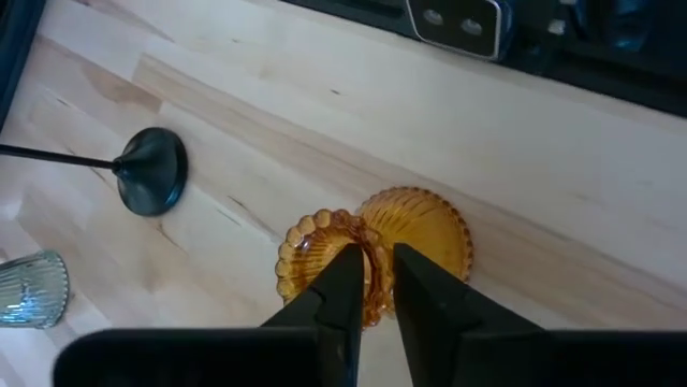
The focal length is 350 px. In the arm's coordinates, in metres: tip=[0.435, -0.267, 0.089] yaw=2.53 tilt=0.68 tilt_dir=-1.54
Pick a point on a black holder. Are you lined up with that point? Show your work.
Black holder: pixel (148, 168)
Going straight down, the gripper lands at: (378, 257)
Error right in the picture ≈ -0.194 m
Error up in the picture ≈ 0.066 m
Picture right, in the arm's axes = (cos(yaw), sin(yaw)) = (cos(2.53), sin(2.53)) = (-0.819, 0.574)
Picture up, in the arm's axes = (-sin(yaw), cos(yaw)) = (-0.574, -0.819)
Move = error right · picture right + error up · picture up = -0.194 · (-0.819, 0.574) + 0.066 · (-0.574, -0.819) = (0.121, -0.165) m
New position = tip + move = (0.435, -0.267) + (0.121, -0.165) = (0.556, -0.432) m
Distance to move = √(0.121² + (-0.165)²) = 0.205 m
Lined up (within 0.02 m)? 0.205 ≥ 0.02, so no
